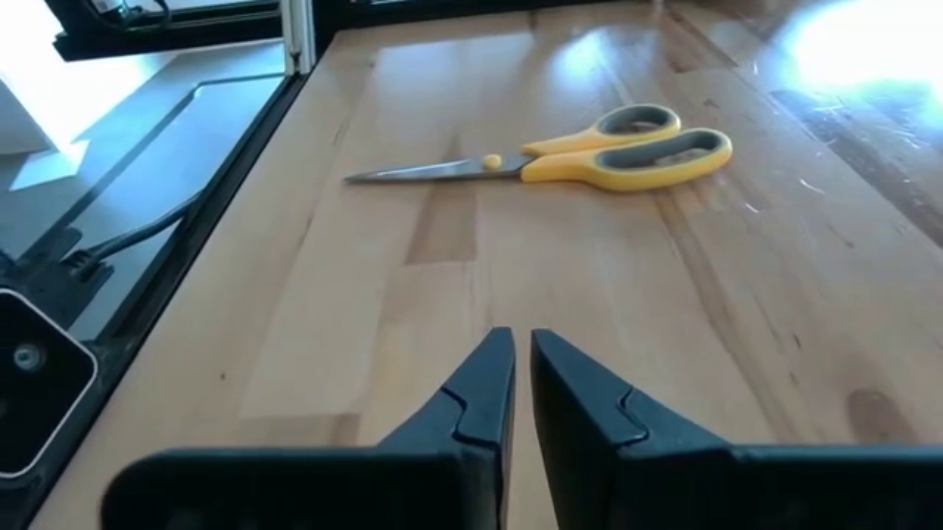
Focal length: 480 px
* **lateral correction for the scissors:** right 6 cm
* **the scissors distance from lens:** 24 cm
